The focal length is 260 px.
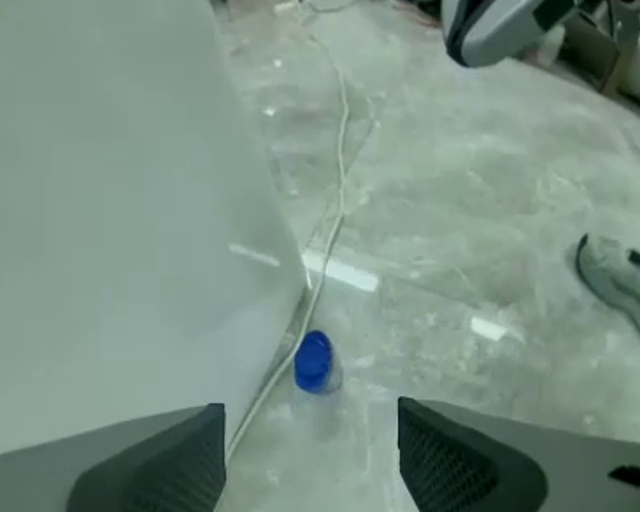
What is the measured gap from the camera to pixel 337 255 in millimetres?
467

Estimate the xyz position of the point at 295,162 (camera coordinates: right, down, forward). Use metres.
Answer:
(-0.055, -0.217, 0.594)

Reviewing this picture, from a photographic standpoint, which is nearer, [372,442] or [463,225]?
[372,442]

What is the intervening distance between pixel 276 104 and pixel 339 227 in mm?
496

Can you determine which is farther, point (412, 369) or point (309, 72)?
point (309, 72)

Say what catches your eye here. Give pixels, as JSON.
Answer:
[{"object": "tub wall", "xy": [2, 177]}, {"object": "bottle", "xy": [314, 363]}]

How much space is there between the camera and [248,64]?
0.936 metres

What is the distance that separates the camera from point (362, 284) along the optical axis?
0.437 meters

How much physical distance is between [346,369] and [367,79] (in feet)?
2.715

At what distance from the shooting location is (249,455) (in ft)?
1.041

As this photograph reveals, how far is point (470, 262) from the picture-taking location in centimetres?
43.8

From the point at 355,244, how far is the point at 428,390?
268 millimetres

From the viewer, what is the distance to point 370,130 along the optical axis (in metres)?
0.626

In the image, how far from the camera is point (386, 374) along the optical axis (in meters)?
0.365

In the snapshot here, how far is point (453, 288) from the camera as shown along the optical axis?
0.419 m

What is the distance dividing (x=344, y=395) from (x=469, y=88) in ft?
3.000

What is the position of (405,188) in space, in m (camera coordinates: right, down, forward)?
(0.176, -0.139, 0.527)

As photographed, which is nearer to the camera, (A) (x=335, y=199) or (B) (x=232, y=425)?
(B) (x=232, y=425)
